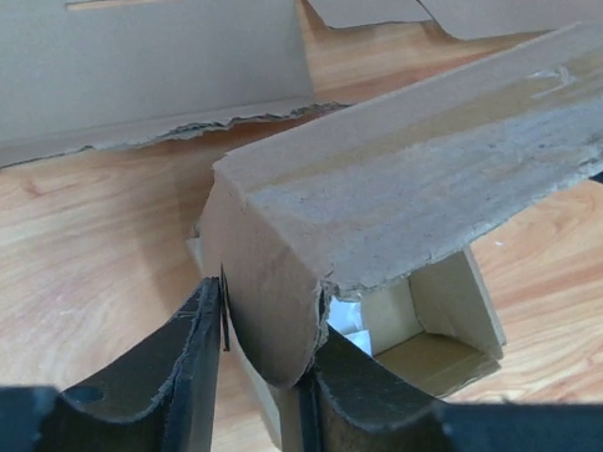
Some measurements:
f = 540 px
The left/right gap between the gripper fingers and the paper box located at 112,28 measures 6.9 cm left.
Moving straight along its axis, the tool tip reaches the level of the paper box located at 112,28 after 16.7 cm.
